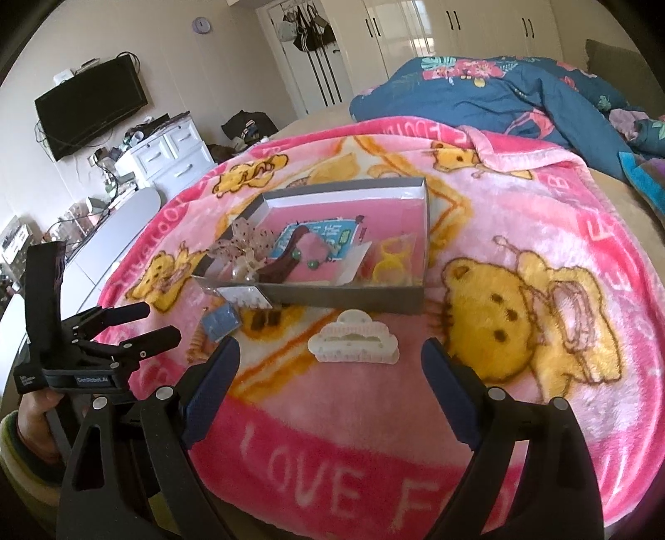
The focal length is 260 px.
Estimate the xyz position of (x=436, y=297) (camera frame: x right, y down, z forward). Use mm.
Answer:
(107, 25, 243)

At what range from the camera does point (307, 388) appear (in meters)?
0.209

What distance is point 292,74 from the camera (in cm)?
262.5

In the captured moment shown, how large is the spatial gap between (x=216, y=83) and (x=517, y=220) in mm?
2617

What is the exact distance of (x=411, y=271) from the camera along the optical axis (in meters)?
0.255

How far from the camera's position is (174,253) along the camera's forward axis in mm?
487

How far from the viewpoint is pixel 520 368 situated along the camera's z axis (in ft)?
0.511

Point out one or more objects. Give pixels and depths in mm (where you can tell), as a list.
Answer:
- white dresser [165,154]: 1187 mm
- grey shallow box [345,297]: 246 mm
- wall television [91,108]

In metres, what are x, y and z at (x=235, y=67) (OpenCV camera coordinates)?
(-0.996, -2.165, 1.887)

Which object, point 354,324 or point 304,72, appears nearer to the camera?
point 354,324

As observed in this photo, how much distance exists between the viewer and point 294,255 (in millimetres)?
315

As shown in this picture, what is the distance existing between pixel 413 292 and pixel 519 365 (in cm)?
11.7

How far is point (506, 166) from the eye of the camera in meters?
0.358

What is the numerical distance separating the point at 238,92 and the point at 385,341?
2.830m

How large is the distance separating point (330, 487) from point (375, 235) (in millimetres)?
290

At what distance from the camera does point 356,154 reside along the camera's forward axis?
22.31 inches

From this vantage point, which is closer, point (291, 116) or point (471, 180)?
point (471, 180)
